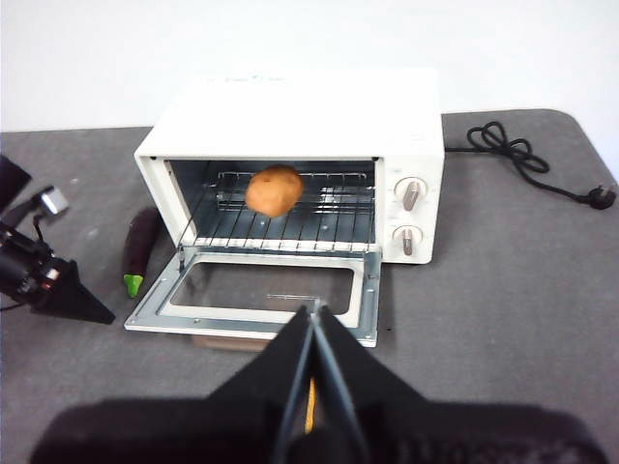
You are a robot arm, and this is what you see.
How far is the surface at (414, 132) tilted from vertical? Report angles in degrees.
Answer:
90
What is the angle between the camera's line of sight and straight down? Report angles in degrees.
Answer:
46
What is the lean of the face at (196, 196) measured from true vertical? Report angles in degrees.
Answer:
15
